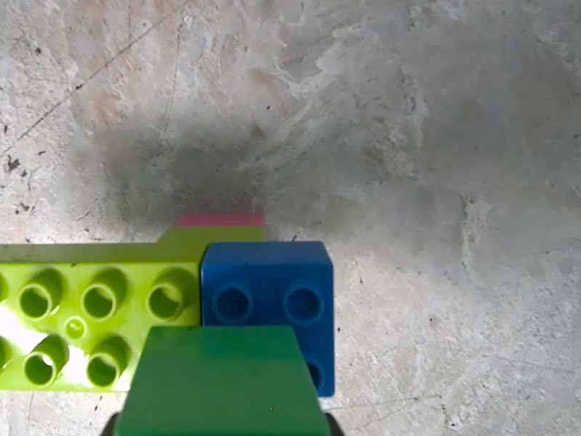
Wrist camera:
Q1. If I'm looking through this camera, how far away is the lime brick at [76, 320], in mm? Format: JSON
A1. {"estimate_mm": 122}

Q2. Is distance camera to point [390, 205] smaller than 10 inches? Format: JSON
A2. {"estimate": true}

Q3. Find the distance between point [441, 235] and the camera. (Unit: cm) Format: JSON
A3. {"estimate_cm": 18.1}

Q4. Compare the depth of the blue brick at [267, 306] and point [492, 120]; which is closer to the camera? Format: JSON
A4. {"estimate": "blue brick at [267, 306]"}

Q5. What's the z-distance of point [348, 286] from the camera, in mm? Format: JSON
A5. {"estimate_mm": 182}

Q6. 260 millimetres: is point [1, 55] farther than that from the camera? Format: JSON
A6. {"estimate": false}

